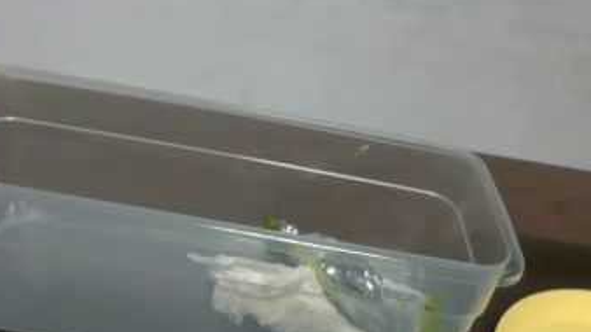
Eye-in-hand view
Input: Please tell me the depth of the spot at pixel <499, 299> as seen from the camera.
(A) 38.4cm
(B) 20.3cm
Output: A
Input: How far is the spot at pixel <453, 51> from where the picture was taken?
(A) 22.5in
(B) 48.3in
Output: A
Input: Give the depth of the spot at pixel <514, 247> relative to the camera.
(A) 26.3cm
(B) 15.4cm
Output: A
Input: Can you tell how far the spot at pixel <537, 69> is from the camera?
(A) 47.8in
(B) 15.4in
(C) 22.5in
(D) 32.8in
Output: C
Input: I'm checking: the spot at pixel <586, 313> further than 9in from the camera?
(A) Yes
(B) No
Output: A
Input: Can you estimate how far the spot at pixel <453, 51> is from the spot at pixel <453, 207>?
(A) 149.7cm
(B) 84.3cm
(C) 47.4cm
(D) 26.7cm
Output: D
